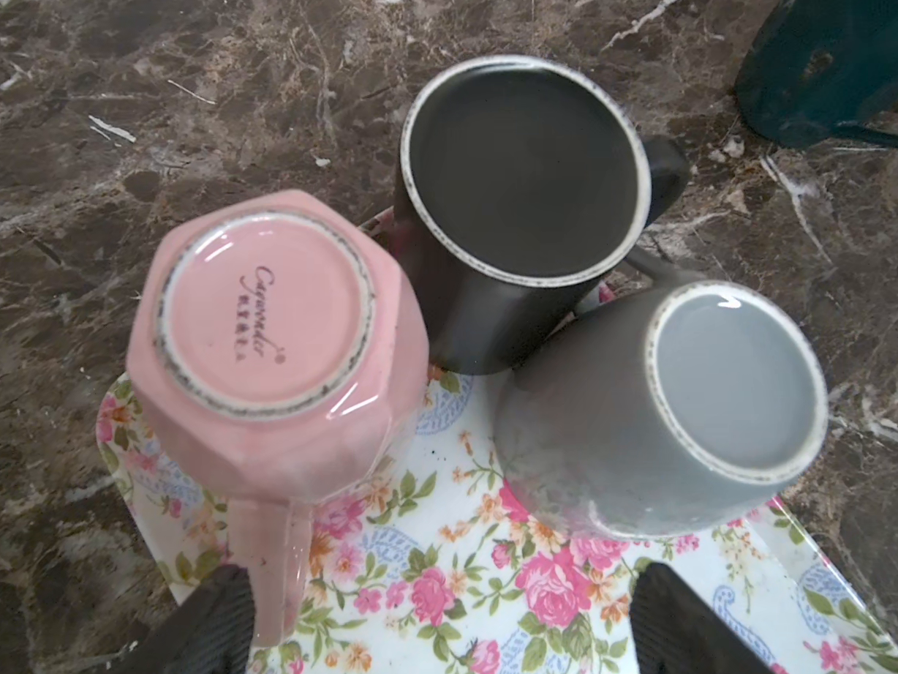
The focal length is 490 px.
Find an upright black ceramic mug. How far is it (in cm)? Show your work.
Location: (521, 180)
Opposite edges: (414, 222), (650, 199)
Size in pixels = sqrt((650 - 414)^2 + (222 - 199)^2) = 237 px
Actual size: about 7.4 cm
Depth = focal length * actual size / size in pixels = 490 * 7.4 / 237 = 15.3 cm
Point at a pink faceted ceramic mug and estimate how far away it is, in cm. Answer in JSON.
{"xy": [268, 346], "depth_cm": 11.0}
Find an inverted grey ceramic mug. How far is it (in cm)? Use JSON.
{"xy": [656, 408], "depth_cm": 12.5}
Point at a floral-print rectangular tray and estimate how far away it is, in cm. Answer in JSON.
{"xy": [542, 635], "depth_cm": 19.6}
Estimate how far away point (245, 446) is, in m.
0.10
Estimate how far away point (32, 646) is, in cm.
17.7
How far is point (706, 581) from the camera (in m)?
0.21
